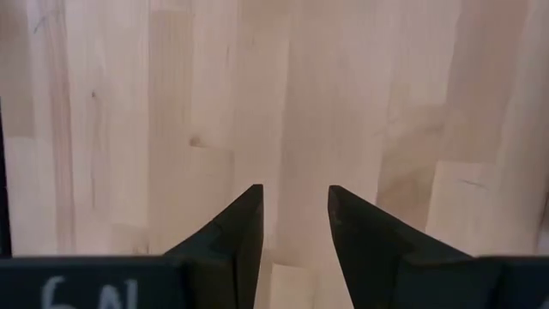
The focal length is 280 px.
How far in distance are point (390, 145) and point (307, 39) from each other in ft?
0.398

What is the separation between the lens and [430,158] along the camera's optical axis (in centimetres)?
24.8

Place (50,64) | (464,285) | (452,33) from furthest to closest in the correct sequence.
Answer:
(50,64)
(452,33)
(464,285)

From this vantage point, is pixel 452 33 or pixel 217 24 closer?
pixel 452 33

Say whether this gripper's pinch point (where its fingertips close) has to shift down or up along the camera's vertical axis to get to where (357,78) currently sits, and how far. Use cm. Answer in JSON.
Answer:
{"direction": "up", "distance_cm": 8.6}

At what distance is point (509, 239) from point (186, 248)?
29.6 cm

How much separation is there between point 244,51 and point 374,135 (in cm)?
14.2

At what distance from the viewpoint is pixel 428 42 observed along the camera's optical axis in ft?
0.770

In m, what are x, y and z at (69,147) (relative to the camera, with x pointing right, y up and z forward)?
(-0.233, 0.009, 0.314)

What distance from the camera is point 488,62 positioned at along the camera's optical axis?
0.751ft

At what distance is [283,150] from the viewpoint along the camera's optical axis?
0.270m

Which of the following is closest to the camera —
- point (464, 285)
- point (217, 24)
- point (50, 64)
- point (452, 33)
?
point (464, 285)

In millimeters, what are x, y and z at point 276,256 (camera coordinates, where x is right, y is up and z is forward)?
(1, -104, 287)

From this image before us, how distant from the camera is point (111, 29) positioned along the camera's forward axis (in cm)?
28.4

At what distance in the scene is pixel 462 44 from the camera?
23.0 cm

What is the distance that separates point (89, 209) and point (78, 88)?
135 millimetres

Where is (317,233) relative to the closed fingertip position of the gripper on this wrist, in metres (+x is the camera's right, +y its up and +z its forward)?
(0.031, -0.059, 0.167)

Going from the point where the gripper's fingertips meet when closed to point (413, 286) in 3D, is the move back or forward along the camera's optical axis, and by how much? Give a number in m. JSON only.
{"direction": "back", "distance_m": 0.052}

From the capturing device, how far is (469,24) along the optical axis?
227 millimetres

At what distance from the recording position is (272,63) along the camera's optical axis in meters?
0.260

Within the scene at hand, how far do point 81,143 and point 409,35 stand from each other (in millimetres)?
349

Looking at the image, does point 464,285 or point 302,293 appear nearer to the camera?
point 464,285

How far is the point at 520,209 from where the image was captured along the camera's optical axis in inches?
9.47

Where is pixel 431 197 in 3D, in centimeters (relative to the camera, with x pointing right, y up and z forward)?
(14.1, -3.9, 25.2)

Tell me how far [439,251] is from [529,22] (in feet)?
0.852

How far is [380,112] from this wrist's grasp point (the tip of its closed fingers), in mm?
172

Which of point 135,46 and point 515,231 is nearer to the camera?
point 515,231
